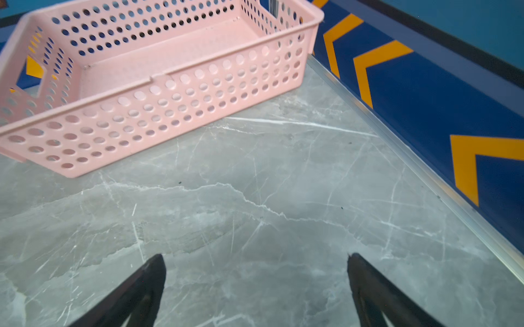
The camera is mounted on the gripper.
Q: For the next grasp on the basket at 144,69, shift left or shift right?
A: left
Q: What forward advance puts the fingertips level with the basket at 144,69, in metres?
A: 0.281
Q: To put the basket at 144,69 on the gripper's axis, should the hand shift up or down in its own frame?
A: up
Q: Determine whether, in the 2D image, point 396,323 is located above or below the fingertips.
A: below
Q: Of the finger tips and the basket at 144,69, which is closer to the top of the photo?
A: the basket at 144,69
